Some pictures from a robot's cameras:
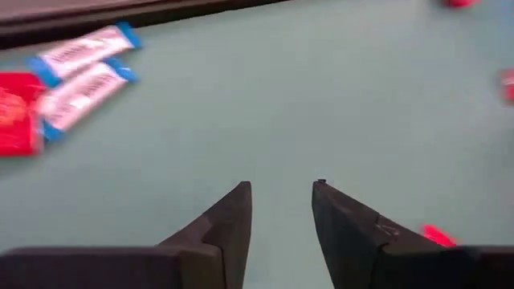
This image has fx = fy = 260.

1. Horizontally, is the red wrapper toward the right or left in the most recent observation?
left
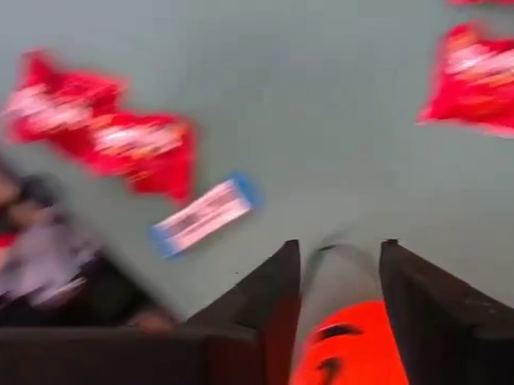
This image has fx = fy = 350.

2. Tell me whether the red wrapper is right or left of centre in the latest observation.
right
